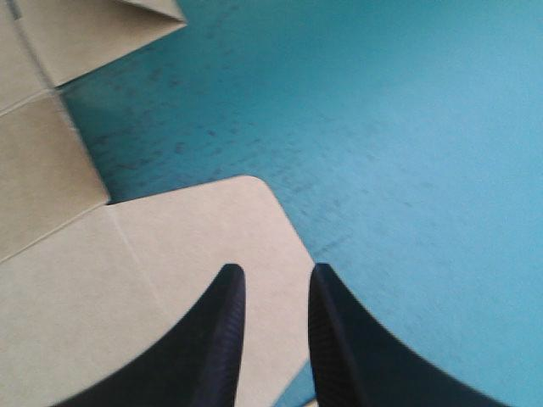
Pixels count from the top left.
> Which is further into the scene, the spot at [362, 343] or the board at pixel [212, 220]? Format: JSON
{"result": "board at pixel [212, 220]"}
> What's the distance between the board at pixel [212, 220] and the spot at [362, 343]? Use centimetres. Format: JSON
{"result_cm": 22.8}
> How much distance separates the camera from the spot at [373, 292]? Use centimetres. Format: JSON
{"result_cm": 30.2}
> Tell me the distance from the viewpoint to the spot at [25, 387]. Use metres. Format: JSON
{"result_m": 0.265}
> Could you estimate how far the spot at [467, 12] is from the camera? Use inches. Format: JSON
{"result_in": 13.6}
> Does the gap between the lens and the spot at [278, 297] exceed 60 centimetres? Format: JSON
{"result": false}
